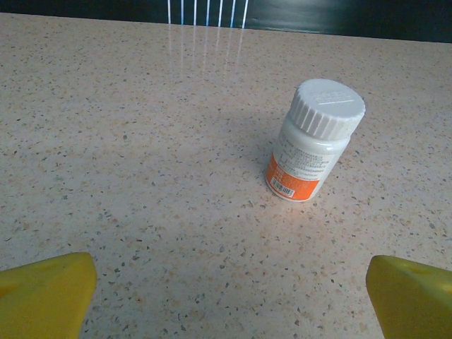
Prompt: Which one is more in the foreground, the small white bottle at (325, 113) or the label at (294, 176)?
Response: It looks like the small white bottle is nearer.

